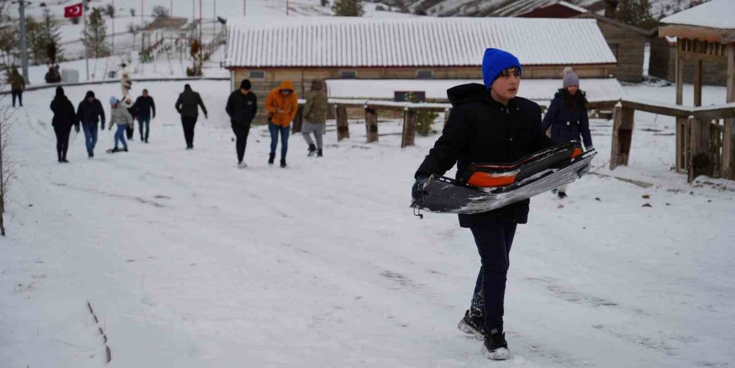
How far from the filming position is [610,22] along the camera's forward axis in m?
45.9

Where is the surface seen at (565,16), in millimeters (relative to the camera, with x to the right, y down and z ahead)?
(12664, -10685, 52406)

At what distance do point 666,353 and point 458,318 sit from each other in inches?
60.0

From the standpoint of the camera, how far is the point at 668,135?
62.0 feet

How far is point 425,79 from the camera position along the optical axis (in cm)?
3606

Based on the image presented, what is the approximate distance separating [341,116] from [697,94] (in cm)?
879

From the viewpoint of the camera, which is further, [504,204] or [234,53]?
[234,53]

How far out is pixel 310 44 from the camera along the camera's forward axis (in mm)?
37219

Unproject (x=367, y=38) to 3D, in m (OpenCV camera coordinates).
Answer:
(-0.01, -6.71, 37.84)

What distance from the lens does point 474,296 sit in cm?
554

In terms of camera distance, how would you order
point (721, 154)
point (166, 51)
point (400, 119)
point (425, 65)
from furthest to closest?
point (166, 51) > point (425, 65) > point (400, 119) > point (721, 154)

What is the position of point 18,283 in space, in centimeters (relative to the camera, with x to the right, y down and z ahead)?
(-302, 86, 710)

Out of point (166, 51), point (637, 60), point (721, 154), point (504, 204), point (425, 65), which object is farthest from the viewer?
point (166, 51)

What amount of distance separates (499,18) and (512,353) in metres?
35.5

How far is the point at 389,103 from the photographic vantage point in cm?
1931

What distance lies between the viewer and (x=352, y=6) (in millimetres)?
63625

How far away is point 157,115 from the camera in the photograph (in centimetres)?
3431

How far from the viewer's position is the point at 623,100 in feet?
41.0

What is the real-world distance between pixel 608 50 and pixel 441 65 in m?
7.38

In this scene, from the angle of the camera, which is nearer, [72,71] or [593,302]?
[593,302]

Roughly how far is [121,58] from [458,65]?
38.2 meters

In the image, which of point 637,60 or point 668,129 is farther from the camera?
point 637,60

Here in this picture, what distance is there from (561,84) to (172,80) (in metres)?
23.6
